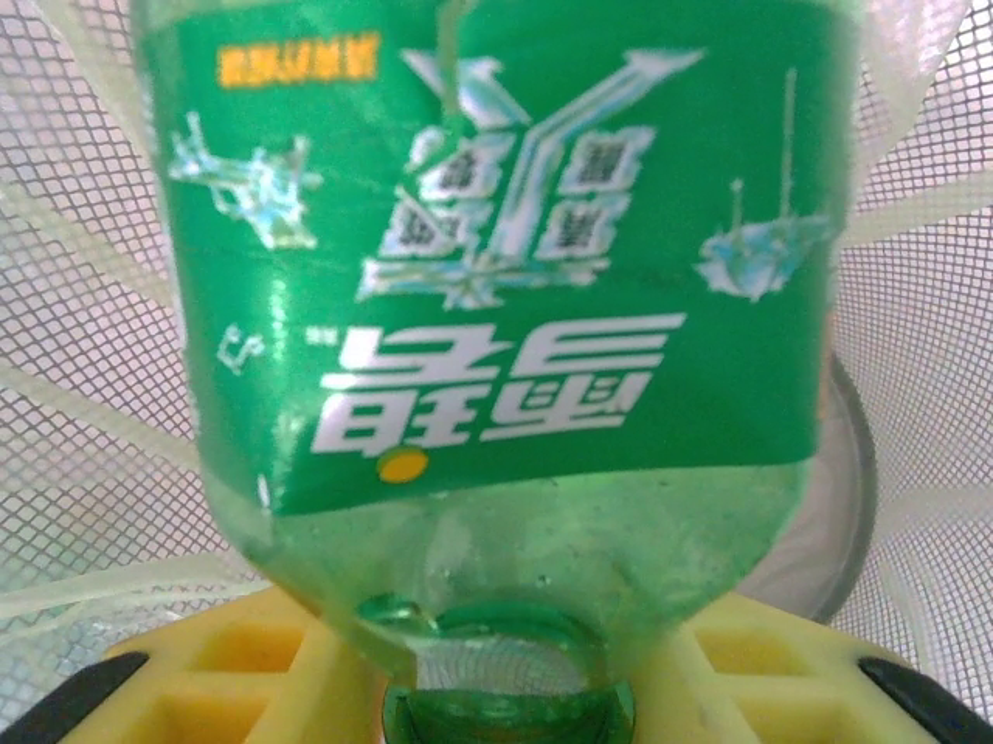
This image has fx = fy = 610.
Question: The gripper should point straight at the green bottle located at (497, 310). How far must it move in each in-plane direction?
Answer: 0.1 centimetres left and 5.4 centimetres up to line up with the green bottle located at (497, 310).

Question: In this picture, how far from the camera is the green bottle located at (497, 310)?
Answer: It's roughly 5.2 centimetres from the lens.

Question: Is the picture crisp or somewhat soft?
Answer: It is somewhat soft and grainy, with blur on parts of the bottle.

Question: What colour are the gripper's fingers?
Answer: Yellow, with black parts at the edges

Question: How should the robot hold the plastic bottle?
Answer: Grip it firmly enough that it doesn't slip, but gently enough that the thin plastic isn't crushed.

